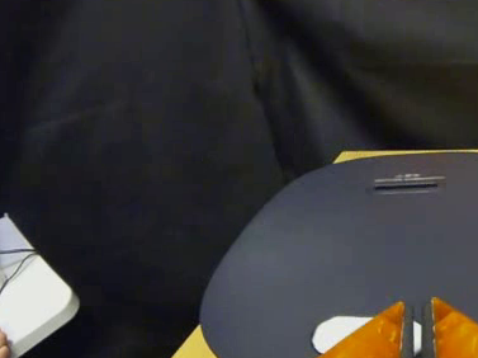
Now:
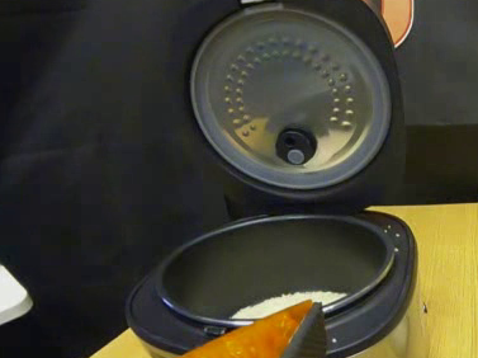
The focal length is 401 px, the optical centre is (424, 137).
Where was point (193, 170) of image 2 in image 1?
[238, 119]
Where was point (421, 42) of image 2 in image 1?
out of view
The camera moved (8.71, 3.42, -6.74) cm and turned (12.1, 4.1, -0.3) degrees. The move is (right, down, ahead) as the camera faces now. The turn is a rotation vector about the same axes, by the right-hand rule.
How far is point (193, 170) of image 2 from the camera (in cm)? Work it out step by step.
Match in image 1: (238, 119)
Lens distortion: too large to triangulate
Depth ≈ 86.2 cm
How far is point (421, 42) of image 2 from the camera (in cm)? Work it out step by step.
Match in image 1: out of view, so can't triangulate
Depth ≈ 77.9 cm
